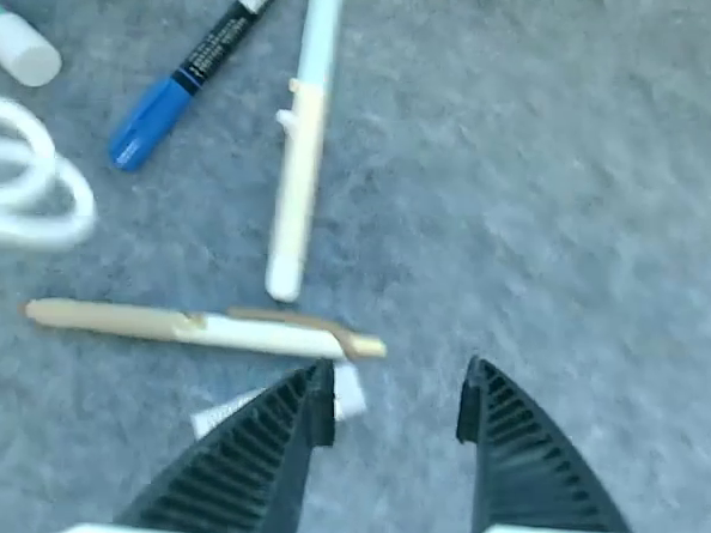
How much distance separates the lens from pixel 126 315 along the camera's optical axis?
0.685ft

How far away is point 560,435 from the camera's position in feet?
0.33

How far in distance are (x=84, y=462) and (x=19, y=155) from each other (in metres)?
0.13

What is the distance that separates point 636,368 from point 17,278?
241 mm

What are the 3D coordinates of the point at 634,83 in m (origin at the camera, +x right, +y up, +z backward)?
(0.104, 0.068, -0.199)

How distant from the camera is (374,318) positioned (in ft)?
0.66

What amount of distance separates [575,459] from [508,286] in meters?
0.11

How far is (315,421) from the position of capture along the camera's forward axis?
119 mm

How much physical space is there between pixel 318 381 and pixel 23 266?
169mm

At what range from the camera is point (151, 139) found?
21.9 centimetres

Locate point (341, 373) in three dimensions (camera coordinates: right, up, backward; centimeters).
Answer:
(-0.5, -3.9, -19.8)

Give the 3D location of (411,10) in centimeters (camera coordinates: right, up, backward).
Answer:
(2.2, 10.3, -21.9)

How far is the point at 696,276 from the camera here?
184 millimetres

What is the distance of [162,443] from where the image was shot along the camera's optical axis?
20.6cm

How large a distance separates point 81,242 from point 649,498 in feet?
0.76

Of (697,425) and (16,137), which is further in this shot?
(16,137)

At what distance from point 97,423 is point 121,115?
0.12 metres

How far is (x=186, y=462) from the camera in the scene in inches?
3.66

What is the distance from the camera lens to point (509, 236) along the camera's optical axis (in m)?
0.20
